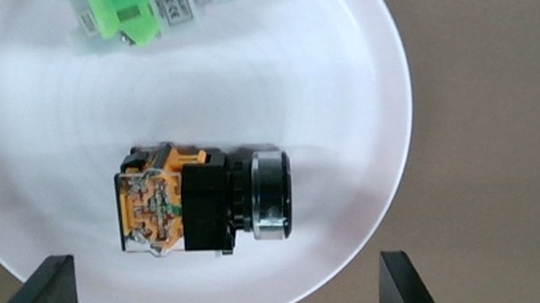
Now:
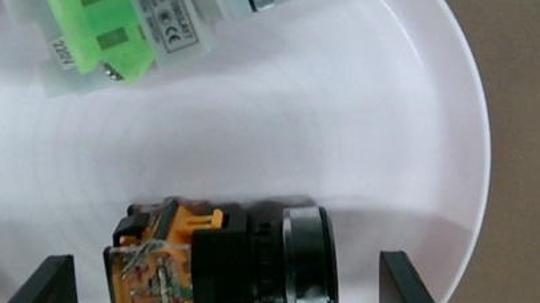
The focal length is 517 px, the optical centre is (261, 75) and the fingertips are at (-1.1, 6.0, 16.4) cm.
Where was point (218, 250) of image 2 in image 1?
[202, 179]
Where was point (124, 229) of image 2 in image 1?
[129, 162]
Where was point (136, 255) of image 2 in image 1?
[139, 180]
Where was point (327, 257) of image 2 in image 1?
[285, 187]
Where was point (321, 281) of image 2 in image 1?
[278, 203]
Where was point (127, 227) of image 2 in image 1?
[131, 161]
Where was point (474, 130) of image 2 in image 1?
[401, 99]
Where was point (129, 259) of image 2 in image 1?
[134, 183]
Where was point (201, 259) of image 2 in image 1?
[188, 185]
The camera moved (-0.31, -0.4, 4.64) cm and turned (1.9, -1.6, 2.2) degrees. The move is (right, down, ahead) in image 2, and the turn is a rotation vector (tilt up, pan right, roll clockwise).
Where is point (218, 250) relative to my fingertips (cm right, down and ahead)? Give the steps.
In image 1: (202, 179)
Lens distortion: small
Without the rotation = (202, 179) rotated by (-1.9, 1.6, -2.2) degrees = (221, 199)
Disparity in y = 199 - 250 = -51 px
Pixels from centre = 199 - 75 = 124 px
Depth = (focal length × move down - pixels from centre × move ahead) / disparity = (517 × (-0.4) - 124 × 4.64) / (-51) = (-206.8 - 575.36) / (-51) = -782.16 / (-51) = 15.3 cm
Right of the camera = (x - centre x) × depth / focal length = (218 - 261) × 15.3 / 517 = -1.3 cm
Down from the camera = (y - centre y) × depth / focal length = (250 - 75) × 15.3 / 517 = 5.2 cm
From the fingertips = (right, down, depth) - fingertips = (-1.3, 5.2, 15.3) - (-1.1, 6.0, 16.4) = (-0.2, -0.8, -1.1) cm
Between the fingers? yes
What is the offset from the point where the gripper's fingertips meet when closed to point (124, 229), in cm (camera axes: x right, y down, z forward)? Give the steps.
In image 1: (129, 162)
Lens distortion: small
Without the rotation = (129, 162) rotated by (-1.9, 1.6, -2.2) degrees = (147, 184)
Disparity in y = 184 - 229 = -45 px
Pixels from centre = 184 - 75 = 109 px
Depth = (focal length × move down - pixels from centre × move ahead) / disparity = (517 × (-0.4) - 109 × 4.64) / (-45) = (-206.8 - 505.76) / (-45) = -712.56 / (-45) = 15.8 cm
Right of the camera = (x - centre x) × depth / focal length = (124 - 261) × 15.8 / 517 = -4.2 cm
Down from the camera = (y - centre y) × depth / focal length = (229 - 75) × 15.8 / 517 = 4.7 cm
From the fingertips = (right, down, depth) - fingertips = (-4.2, 4.7, 15.8) - (-1.1, 6.0, 16.4) = (-3.1, -1.3, -0.6) cm
Between the fingers? maybe
